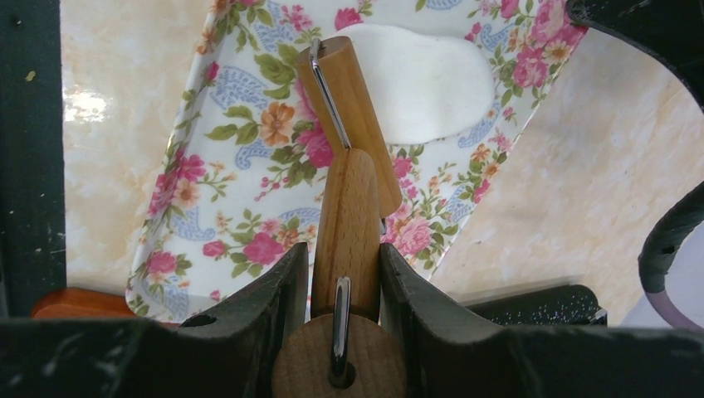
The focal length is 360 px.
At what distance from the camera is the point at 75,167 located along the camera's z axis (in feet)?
0.578

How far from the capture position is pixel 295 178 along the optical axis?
224mm

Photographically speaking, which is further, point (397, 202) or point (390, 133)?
point (390, 133)

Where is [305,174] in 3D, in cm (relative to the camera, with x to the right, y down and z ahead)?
(-2.9, -1.7, 22.5)

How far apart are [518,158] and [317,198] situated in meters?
0.169

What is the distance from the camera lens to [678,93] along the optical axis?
32.8 cm

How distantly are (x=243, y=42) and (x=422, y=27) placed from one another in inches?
3.94

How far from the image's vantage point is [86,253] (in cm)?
19.8

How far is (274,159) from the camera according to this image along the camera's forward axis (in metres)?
0.213

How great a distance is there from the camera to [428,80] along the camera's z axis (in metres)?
0.221

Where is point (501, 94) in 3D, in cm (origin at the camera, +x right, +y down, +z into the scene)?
(10.3, -7.4, 24.8)

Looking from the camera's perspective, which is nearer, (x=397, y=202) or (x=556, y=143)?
(x=397, y=202)

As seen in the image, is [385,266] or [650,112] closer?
[385,266]

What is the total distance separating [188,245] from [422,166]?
16.2 cm

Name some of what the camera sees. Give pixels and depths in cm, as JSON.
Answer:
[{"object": "floral mat", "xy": [224, 141], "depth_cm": 19.7}, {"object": "small wooden roller", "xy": [353, 116], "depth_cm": 17.5}]

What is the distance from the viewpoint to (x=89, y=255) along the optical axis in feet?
0.653

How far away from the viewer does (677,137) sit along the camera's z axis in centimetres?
36.4

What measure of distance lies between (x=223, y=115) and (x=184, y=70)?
0.092ft
